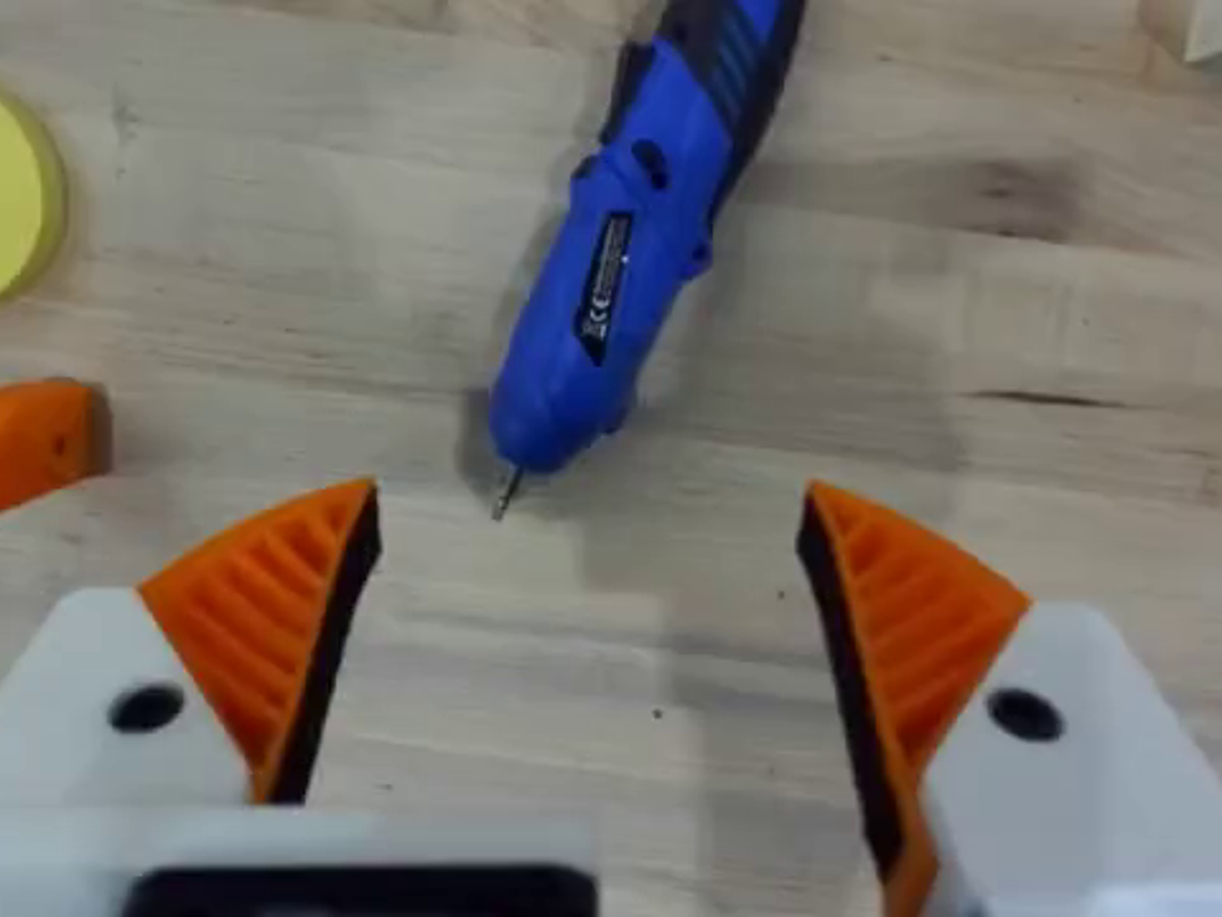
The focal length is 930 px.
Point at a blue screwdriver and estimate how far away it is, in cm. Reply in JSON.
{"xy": [706, 75], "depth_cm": 30.6}
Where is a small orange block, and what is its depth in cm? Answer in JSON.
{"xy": [21, 441], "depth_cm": 32.4}
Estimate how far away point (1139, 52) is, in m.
0.336
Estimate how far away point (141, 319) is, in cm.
36.6
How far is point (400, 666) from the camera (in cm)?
38.3
